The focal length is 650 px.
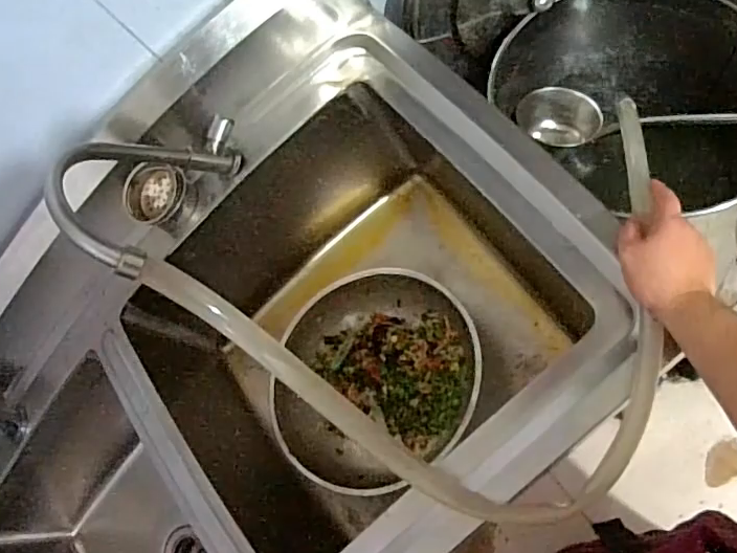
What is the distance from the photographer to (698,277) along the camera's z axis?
0.473 metres

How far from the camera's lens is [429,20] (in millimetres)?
815

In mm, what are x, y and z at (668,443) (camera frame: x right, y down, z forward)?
(613, 334, 1188)

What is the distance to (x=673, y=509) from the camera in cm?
120.8

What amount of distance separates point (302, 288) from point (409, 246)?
16.1 centimetres

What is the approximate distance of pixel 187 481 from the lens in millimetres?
645

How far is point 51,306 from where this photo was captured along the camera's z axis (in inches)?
31.73

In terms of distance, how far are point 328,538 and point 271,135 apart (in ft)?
1.713

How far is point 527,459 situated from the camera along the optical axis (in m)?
0.524

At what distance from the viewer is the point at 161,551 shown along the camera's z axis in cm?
92.7

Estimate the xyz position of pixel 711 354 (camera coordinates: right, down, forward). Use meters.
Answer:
(0.245, 0.050, 0.416)

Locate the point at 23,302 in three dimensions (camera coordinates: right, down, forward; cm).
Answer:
(-49.4, 0.3, 82.4)

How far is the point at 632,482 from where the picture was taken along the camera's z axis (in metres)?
1.223

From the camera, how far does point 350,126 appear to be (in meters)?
0.798
